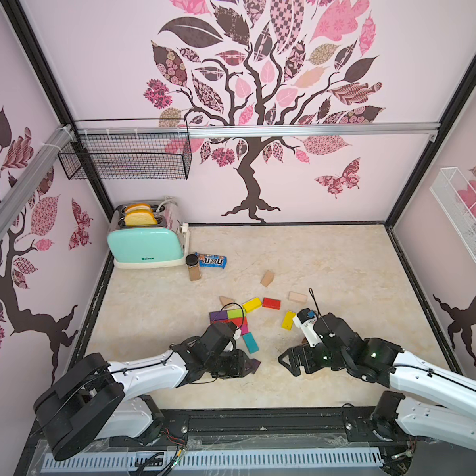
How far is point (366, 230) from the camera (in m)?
1.213
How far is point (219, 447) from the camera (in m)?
0.727
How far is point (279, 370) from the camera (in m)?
0.852
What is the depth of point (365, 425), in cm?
75.0
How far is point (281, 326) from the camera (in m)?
0.942
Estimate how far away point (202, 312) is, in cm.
97.1
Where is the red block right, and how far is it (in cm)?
(268, 303), 98.5 cm
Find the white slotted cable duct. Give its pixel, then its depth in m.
(369, 455), 0.716 m
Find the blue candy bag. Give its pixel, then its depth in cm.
(207, 260), 110.0 cm
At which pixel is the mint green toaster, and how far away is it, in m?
(144, 233), 0.976 m
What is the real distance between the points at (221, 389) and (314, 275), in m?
0.516
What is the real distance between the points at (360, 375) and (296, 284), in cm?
49.0
